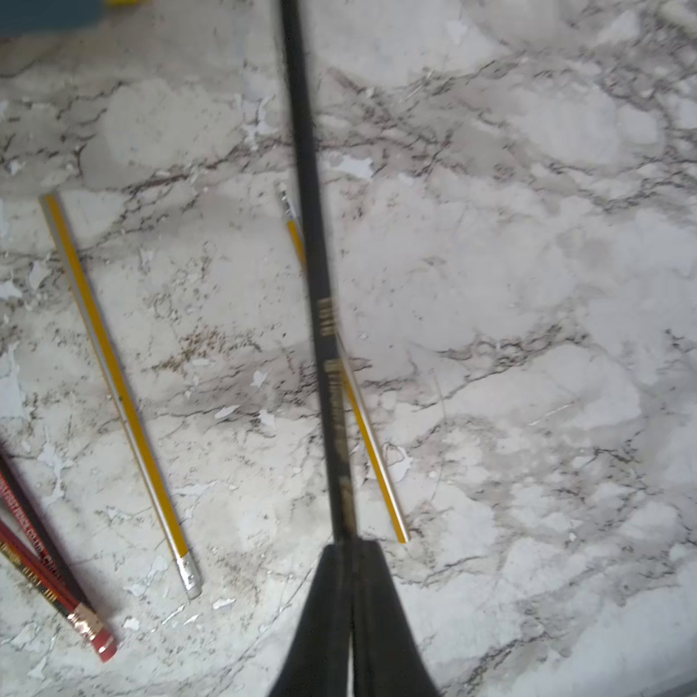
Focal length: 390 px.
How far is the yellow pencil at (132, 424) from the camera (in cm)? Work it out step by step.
True size ≈ 19.0 cm
Endpoints: (47, 195), (197, 596)
Apparent size = √((197 - 47)² + (596 - 195)²) = 428 px
Distance from the camera = focal length × true size / apparent size = 390 × 19.0 / 428 = 17.3 cm
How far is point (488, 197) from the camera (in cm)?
23.4
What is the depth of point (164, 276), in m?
0.194
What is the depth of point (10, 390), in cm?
17.7
